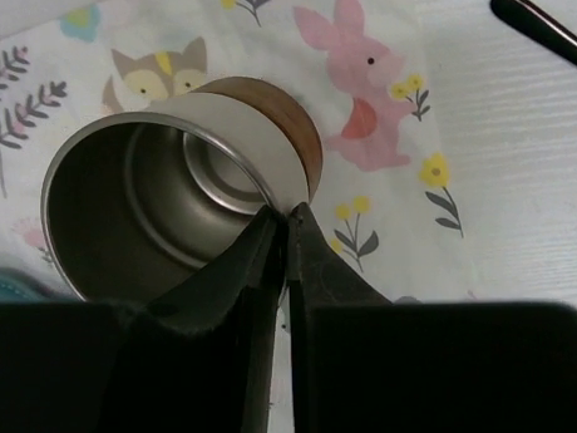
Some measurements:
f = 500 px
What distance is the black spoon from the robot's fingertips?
Looks like 4.8 inches.
